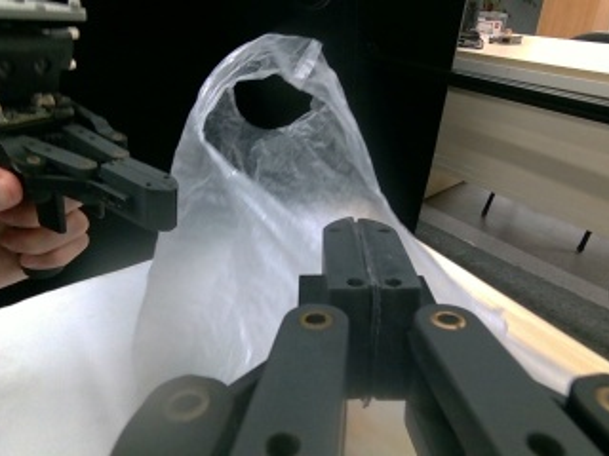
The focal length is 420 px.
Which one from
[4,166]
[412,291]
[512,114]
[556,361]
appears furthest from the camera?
[512,114]

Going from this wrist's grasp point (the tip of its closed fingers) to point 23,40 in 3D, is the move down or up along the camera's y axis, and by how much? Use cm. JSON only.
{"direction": "up", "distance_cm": 10.2}

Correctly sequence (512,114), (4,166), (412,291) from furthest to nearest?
1. (512,114)
2. (4,166)
3. (412,291)

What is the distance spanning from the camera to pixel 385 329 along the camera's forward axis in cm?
7.9

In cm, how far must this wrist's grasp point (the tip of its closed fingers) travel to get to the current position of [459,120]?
177.4

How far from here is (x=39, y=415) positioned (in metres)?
0.38

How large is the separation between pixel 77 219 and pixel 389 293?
247 millimetres

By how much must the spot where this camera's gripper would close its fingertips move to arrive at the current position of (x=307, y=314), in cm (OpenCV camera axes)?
(-1.2, 0.9, -3.9)

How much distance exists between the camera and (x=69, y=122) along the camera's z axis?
0.24 meters

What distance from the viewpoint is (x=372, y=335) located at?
79mm

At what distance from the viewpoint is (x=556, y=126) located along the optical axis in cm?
139.1

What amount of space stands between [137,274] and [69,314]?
9.2 cm

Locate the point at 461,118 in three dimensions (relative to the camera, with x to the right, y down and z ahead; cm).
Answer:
(65.5, -45.5, 169.6)

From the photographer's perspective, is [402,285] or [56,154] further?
[56,154]

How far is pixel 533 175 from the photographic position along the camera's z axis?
4.971ft

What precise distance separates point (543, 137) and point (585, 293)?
59.0cm

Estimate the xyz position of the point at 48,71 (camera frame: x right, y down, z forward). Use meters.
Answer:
(-0.140, -0.086, 0.231)

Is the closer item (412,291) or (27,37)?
(412,291)

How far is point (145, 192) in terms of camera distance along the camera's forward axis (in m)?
0.20

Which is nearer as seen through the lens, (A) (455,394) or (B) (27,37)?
(A) (455,394)

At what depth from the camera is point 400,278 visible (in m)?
0.08

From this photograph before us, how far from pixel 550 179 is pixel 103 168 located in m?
1.61

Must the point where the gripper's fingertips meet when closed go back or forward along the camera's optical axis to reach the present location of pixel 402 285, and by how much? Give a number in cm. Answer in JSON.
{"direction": "back", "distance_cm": 3.3}

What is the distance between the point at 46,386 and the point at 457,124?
1.70 meters

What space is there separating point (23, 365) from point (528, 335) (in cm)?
53.7

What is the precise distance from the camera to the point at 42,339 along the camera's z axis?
1.521ft

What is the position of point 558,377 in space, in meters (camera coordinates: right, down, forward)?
(0.252, 0.148, 0.398)
